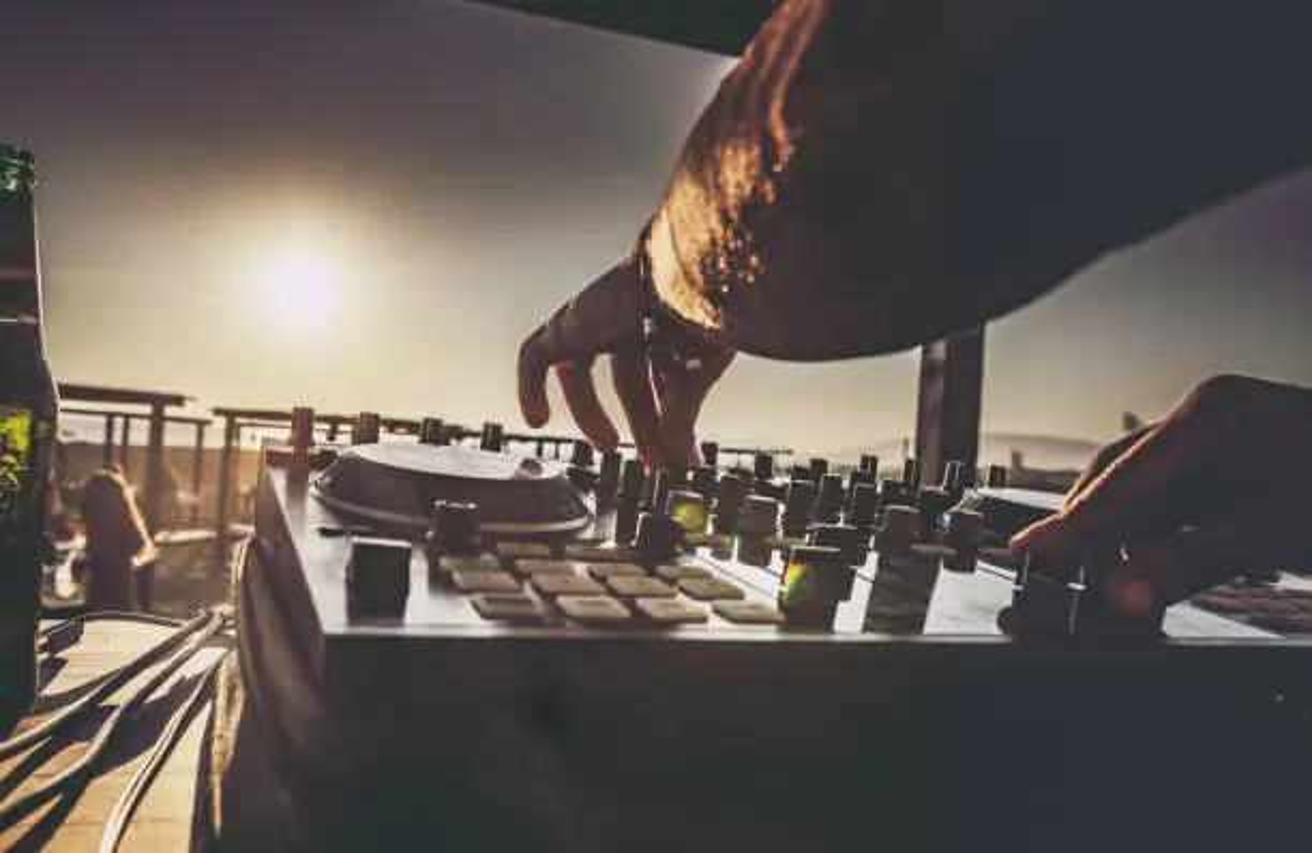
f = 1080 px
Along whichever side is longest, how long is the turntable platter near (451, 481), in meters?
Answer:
0.145 m.
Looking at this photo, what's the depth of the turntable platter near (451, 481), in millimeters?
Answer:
Somewhere near 576 mm.
